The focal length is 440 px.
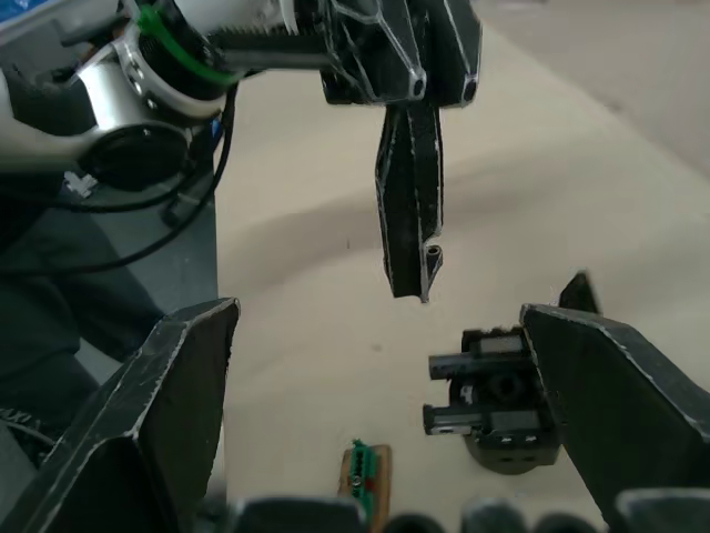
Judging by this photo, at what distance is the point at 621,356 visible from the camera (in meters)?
0.069

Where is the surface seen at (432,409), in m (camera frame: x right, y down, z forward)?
(0.031, 0.061, 0.195)

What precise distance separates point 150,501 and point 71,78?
28.6 cm

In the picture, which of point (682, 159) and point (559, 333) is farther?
point (682, 159)

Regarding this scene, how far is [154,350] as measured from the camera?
2.77 inches

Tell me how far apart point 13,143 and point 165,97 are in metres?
0.093

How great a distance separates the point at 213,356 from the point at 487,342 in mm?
151

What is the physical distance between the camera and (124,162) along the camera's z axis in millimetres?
270

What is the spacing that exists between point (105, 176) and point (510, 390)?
0.269m

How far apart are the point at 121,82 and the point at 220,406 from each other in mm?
245

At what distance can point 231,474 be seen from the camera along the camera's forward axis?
0.863 ft

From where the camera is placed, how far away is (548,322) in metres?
0.093

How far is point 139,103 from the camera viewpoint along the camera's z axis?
0.255m

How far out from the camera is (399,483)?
0.238 m

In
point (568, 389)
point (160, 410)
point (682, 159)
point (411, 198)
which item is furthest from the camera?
point (682, 159)

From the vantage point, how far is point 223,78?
25.4 cm

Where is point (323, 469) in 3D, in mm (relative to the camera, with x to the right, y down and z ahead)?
(-23, 114, 252)

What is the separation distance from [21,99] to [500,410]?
30.9 cm

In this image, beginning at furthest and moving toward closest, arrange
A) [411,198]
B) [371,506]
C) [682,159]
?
1. [682,159]
2. [371,506]
3. [411,198]

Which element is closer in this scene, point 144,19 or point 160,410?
point 160,410

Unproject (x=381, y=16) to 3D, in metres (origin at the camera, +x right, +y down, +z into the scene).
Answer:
(0.004, -0.057, 0.096)

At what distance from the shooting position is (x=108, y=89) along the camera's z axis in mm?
251

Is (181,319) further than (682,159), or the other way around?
(682,159)
